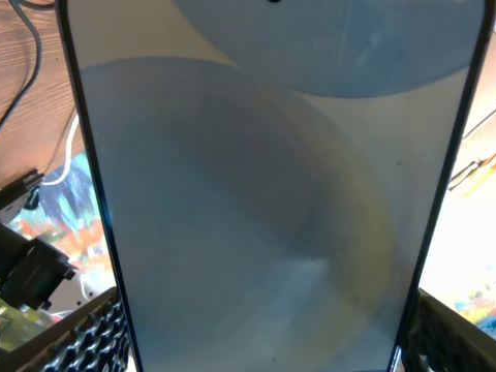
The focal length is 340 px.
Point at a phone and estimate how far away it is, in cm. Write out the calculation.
Position in the image: (274, 186)
Opposite edges: (95, 185), (446, 185)
Size in the image = 446 - 95 = 351 px
Physical size: about 7.6 cm
Distance from the camera = focal length * physical size / size in the image = 340 * 7.6 / 351 = 7.4 cm
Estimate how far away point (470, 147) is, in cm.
87.9
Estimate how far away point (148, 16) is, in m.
0.061
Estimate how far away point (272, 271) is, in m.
0.083
